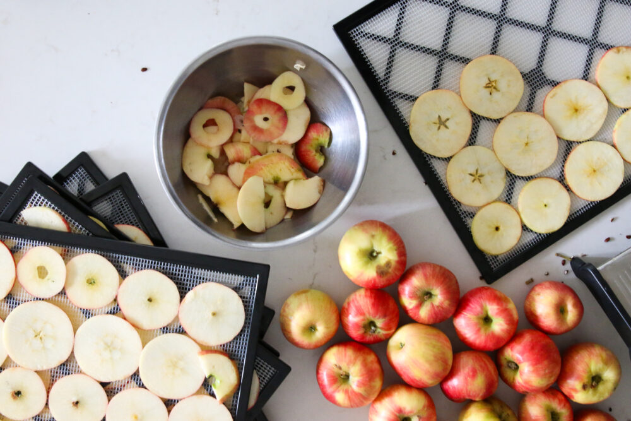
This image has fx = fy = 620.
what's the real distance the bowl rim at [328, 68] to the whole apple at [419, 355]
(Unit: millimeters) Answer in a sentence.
The straight-line distance between the bowl rim at [328, 68] and the whole apple at [419, 355] is 345 mm.
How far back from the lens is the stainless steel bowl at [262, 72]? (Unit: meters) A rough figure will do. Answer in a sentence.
From where the picture was taken, the stainless steel bowl at [262, 72] is about 0.75 m away.
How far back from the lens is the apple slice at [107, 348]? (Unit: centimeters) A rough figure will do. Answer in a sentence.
Measured from the camera, the apple slice at [107, 348] is 70 cm away.
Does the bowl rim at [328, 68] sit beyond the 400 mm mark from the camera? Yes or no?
Yes
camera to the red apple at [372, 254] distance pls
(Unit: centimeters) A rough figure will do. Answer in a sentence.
From the viewpoint of this photo, the red apple at [372, 254] is 74 cm away.
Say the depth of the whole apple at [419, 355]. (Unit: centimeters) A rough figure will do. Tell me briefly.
The depth of the whole apple at [419, 355] is 72 cm.
